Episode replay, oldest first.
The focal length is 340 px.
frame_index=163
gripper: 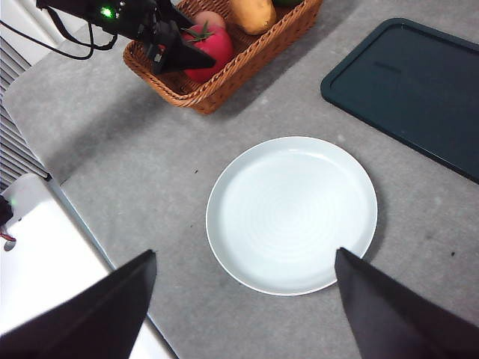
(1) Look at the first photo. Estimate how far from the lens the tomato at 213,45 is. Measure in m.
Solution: 0.465
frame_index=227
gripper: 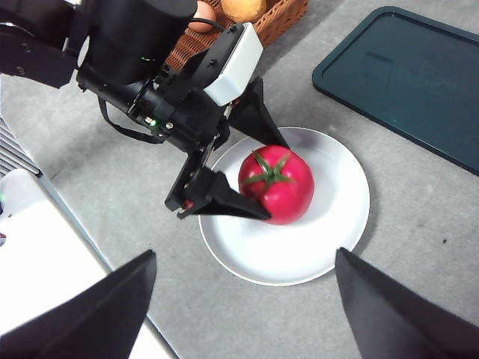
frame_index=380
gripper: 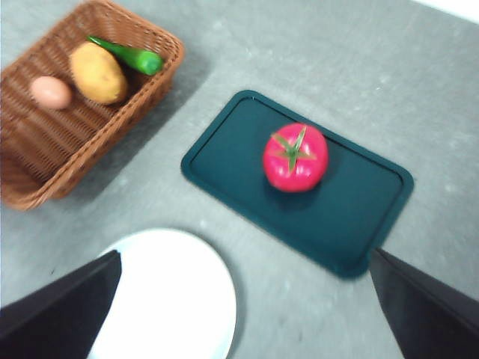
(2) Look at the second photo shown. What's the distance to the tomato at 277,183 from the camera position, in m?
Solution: 0.307
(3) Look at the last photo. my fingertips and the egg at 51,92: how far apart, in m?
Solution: 0.434
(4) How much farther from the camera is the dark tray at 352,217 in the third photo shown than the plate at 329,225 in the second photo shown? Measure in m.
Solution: 0.056
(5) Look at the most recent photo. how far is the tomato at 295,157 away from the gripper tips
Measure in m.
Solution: 0.259
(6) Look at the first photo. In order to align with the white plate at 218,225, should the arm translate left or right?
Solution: left
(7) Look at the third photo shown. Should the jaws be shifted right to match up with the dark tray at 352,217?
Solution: Yes
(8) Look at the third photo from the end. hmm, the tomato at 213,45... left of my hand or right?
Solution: left
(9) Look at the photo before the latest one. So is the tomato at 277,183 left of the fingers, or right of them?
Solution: right
